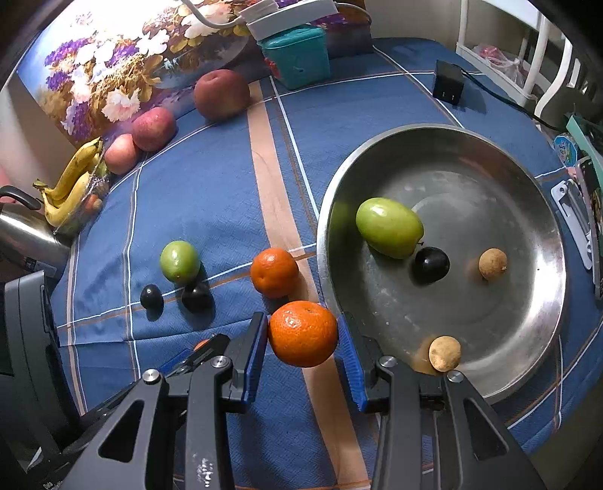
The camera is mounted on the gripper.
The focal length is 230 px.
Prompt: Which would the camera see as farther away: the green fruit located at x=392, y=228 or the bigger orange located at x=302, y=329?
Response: the green fruit

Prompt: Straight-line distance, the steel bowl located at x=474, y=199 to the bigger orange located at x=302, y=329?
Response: 0.192 m

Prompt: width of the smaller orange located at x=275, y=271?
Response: 0.035 m

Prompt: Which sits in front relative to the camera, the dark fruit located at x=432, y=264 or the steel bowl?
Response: the dark fruit

